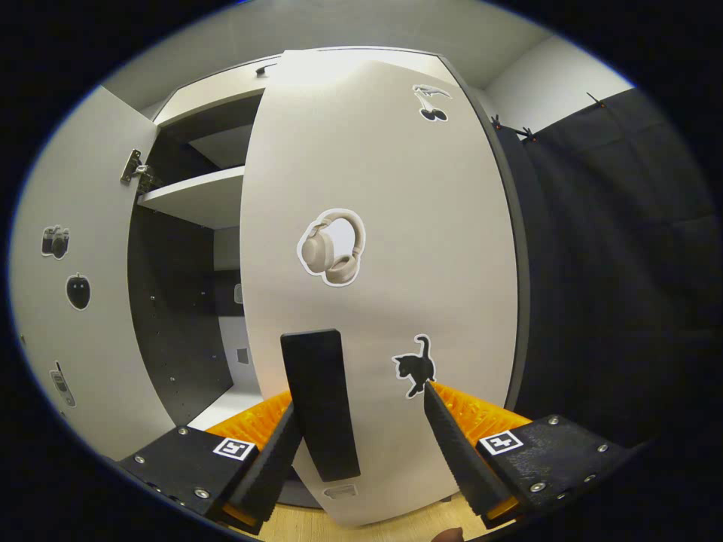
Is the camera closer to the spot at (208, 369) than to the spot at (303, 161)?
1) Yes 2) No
2
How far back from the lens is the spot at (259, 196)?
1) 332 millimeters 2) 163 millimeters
2
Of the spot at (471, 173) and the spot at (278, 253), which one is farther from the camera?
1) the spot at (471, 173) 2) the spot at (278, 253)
1
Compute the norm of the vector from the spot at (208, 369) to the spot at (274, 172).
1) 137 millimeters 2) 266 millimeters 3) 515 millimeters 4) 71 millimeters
3
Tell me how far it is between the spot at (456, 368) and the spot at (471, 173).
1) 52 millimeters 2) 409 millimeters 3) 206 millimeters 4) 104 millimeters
3
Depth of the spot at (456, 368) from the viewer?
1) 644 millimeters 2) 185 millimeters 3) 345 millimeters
2
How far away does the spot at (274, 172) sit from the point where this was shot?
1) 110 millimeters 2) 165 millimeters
2
